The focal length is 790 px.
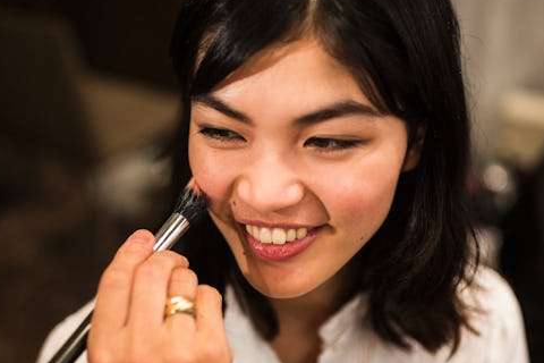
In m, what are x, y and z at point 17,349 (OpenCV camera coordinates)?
(-0.75, 0.50, 2.30)

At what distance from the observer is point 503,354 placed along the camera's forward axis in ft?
3.22

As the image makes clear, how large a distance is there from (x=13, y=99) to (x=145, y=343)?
77.5 inches

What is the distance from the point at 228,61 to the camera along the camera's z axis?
0.67m

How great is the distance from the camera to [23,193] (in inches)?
122

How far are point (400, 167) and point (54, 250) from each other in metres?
2.21

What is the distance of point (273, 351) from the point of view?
92cm

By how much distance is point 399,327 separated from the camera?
92cm

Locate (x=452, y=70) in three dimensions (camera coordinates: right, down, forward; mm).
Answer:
(173, -105, 755)

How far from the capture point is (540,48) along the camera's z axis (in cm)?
311

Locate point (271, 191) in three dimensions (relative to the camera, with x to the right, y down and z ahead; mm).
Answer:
(-1, 9, 693)

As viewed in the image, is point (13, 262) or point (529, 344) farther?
point (13, 262)

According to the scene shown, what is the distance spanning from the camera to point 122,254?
0.64m

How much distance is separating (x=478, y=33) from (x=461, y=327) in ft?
8.00

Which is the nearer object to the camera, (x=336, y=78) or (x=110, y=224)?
(x=336, y=78)

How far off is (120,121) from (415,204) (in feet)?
6.01

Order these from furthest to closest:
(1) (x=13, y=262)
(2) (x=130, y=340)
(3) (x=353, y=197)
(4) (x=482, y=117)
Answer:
(4) (x=482, y=117) → (1) (x=13, y=262) → (3) (x=353, y=197) → (2) (x=130, y=340)

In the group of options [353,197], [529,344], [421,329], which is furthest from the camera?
[529,344]

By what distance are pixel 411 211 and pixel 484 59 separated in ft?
8.33

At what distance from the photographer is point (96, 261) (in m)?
2.66

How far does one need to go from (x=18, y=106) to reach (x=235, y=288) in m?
1.70

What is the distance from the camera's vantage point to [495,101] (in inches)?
128
